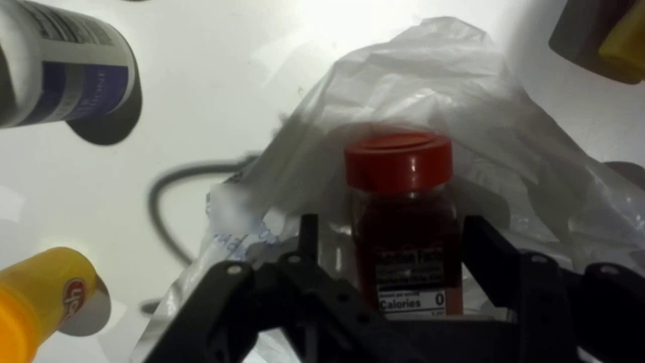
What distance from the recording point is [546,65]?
0.162m

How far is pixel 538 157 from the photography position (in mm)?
160

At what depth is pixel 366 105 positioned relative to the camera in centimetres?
16.4

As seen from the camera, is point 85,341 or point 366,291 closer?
point 366,291

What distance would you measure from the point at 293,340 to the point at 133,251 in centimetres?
13.7

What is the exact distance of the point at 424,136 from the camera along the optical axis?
0.149 m

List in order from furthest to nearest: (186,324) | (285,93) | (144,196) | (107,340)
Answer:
(107,340)
(144,196)
(285,93)
(186,324)

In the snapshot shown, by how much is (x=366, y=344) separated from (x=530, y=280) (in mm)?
57

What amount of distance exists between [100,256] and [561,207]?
23.9cm

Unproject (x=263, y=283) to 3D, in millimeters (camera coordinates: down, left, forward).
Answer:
(31, 19, 116)

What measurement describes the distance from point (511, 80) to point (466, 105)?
0.072ft

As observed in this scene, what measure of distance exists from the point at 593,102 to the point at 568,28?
34 mm

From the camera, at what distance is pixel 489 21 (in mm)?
159

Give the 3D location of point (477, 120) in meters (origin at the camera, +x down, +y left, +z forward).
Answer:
(-0.028, -0.068, 0.164)

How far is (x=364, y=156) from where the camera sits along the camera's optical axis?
135mm

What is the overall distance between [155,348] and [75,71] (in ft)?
0.376

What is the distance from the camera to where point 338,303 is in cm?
9.2

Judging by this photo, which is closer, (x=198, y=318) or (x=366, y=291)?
(x=198, y=318)

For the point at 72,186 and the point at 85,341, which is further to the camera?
the point at 85,341

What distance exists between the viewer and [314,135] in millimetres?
166

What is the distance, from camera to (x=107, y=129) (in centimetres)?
19.0

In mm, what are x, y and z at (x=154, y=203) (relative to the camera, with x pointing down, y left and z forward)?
(11, 91, 199)

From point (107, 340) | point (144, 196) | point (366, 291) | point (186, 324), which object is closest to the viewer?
point (186, 324)
